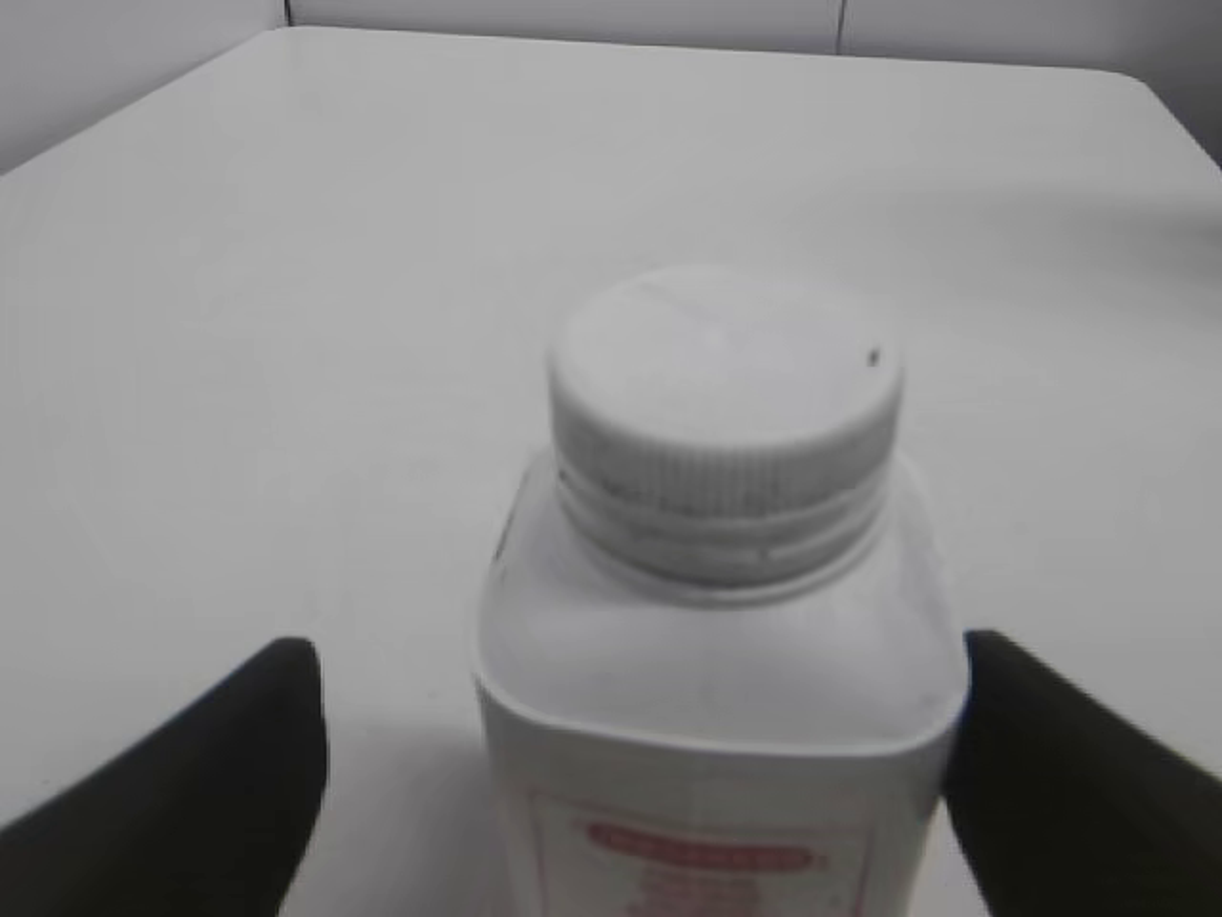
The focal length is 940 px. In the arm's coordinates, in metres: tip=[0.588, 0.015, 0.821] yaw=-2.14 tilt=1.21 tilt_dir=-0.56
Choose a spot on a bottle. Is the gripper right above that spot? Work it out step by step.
Bottle: pixel (718, 671)
Spot straight below the gripper: (632, 704)
Gap right in the picture ≈ 0.009 m
Gap up in the picture ≈ -0.008 m, ignoring height (the point only appears above the landing spot because of the viewpoint)
Picture right, in the arm's axes = (cos(yaw), sin(yaw)) = (cos(-2.14), sin(-2.14)) = (-0.539, -0.842)
Picture up, in the arm's axes = (-sin(yaw), cos(yaw)) = (0.842, -0.539)
Move = gap right × picture right + gap up × picture up = 0.009 × (-0.539, -0.842) + (-0.008) × (0.842, -0.539) = (-0.012, -0.003) m
Goal = tip + move = (0.588, 0.015) + (-0.012, -0.003) = (0.576, 0.012) m
Length of the move = √((-0.012)² + (-0.003)²) = 0.012 m
Lined up (within 0.02 m)? 0.012 < 0.02, so yes
